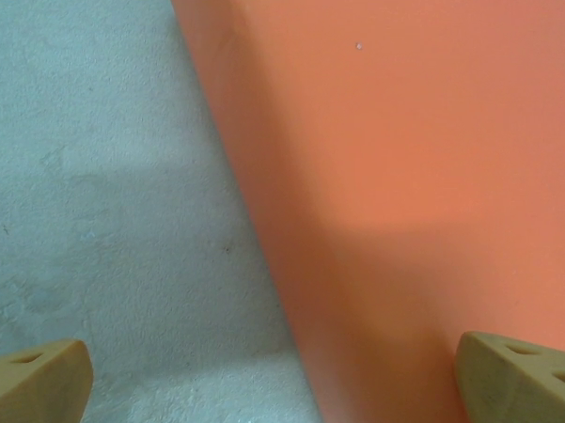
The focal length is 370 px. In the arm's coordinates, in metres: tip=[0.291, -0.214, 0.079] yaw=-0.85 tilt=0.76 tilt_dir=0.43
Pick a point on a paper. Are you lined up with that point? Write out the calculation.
Paper: pixel (420, 183)
Going straight down, the gripper lands at: (229, 338)
Offset right in the image ~ 0.042 m
Offset up in the image ~ 0.047 m
Image right, in the arm's axes = (cos(yaw), sin(yaw)) = (cos(-0.85), sin(-0.85)) = (0.660, -0.751)
Image up, in the arm's axes = (-sin(yaw), cos(yaw)) = (0.751, 0.660)
Move = offset right * image right + offset up * image up = 0.042 * (0.660, -0.751) + 0.047 * (0.751, 0.660) = (0.063, -0.001) m
Target = tip + move = (0.291, -0.214) + (0.063, -0.001) = (0.354, -0.215) m
Length of the move = sqrt(0.063**2 + (-0.001)**2) = 0.063 m
Lined up (within 0.02 m)? 0.063 >= 0.02, so no
